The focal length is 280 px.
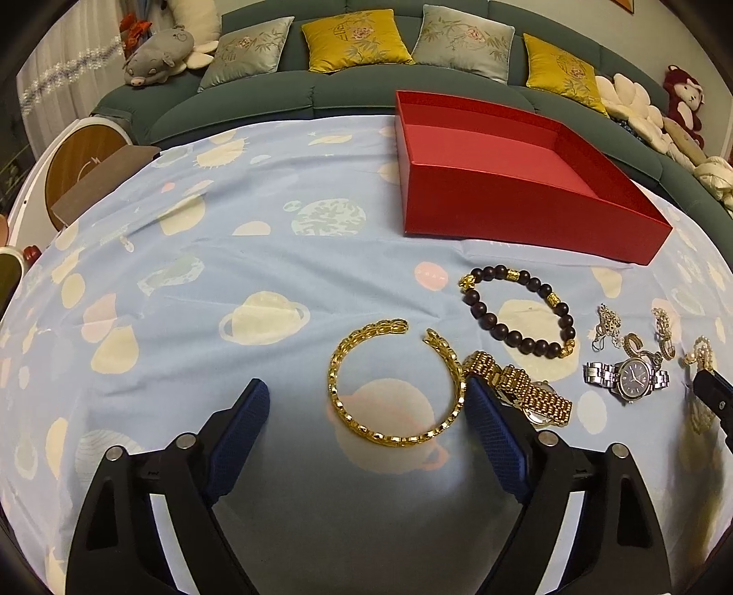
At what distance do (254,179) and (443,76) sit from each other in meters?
0.881

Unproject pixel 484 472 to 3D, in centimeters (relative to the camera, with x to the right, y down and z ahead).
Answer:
(4.6, 6.6, 9.3)

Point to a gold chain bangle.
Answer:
(394, 385)

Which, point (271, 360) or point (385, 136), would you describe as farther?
point (385, 136)

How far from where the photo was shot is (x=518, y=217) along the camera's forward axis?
15.2cm

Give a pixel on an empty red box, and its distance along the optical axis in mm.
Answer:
(527, 215), 150 mm

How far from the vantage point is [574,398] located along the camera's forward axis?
0.107 metres

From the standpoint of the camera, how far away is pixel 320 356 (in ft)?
0.412

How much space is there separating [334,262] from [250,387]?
85 mm

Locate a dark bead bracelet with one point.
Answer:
[518,311]

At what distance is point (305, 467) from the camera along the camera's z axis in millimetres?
97

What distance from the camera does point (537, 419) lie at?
102 mm

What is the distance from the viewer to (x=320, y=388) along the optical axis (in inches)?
4.59

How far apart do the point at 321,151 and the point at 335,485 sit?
0.924 ft

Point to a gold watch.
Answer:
(518, 389)

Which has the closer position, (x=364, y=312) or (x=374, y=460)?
(x=374, y=460)

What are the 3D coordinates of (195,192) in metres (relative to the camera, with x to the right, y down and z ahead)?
(-0.158, -0.106, 0.210)

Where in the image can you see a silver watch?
[628, 375]

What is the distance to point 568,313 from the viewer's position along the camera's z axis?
13.6 cm

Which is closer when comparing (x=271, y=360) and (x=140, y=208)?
(x=271, y=360)

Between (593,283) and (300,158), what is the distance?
265 mm

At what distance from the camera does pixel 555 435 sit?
2.62 inches
